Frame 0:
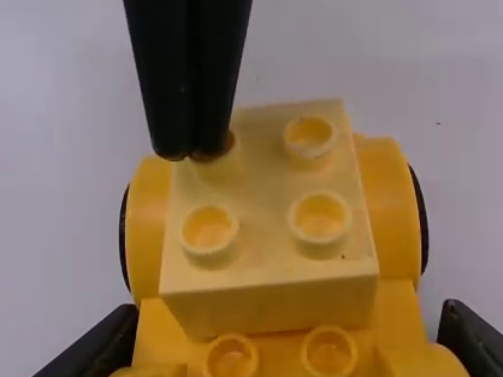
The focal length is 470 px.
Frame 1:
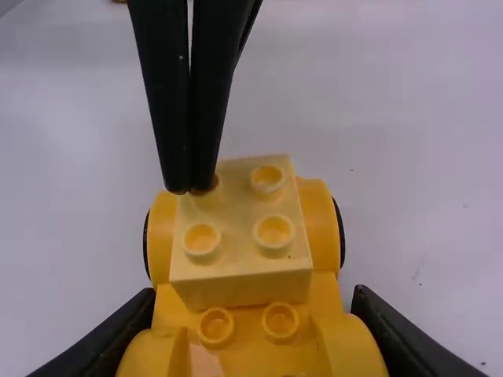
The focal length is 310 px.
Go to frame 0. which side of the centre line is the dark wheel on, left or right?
Right
